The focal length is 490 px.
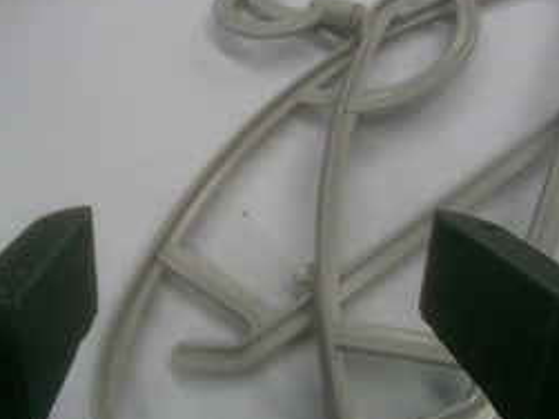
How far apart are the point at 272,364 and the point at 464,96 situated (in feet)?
0.532

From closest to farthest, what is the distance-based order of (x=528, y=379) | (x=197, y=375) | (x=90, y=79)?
(x=528, y=379), (x=197, y=375), (x=90, y=79)

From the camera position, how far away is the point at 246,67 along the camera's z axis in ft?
0.847

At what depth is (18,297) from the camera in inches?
2.48

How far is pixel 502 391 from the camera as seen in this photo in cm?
8.3

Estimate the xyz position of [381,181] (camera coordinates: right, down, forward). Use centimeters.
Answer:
(4.5, -1.3, 22.6)

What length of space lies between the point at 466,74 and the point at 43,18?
24.0 centimetres

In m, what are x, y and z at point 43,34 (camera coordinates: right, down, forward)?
(-0.138, -0.103, 0.267)

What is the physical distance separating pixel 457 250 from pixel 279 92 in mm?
160

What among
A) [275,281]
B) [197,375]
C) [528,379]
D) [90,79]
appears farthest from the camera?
[90,79]

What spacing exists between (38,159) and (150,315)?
0.101 metres

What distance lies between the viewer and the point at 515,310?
0.080 m

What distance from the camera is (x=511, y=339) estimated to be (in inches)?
3.20

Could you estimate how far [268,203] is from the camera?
0.218 metres

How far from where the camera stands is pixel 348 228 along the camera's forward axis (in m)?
0.214

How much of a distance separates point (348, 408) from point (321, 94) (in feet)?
0.464

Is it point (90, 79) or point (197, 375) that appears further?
point (90, 79)

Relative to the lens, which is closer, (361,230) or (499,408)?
(499,408)

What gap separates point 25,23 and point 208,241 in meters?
0.186

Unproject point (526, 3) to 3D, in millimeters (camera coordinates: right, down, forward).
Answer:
(136, -115, 287)

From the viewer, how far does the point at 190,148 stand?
23.1 cm

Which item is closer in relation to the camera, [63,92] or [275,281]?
[275,281]

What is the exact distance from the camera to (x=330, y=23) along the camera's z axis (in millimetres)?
268
